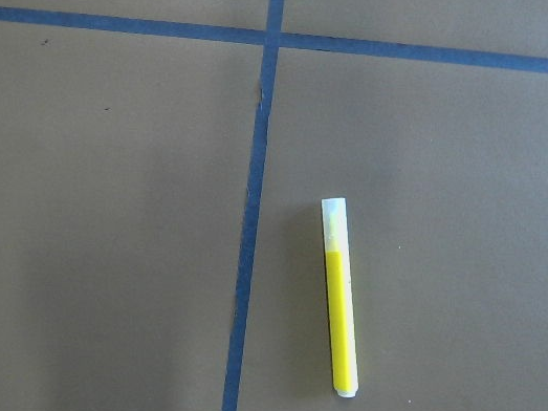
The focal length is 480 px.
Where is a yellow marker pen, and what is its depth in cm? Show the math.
Location: (334, 218)
Opposite edges: (333, 198), (346, 397)
Apparent size = √((346 - 333)² + (397 - 198)²) = 199 px
Real size ≈ 13.4 cm
Distance = focal length × real size / apparent size = 480 × 13.4 / 199 = 32.3 cm
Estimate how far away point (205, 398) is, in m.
0.34
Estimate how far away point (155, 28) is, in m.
0.34
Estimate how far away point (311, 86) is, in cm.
33.6
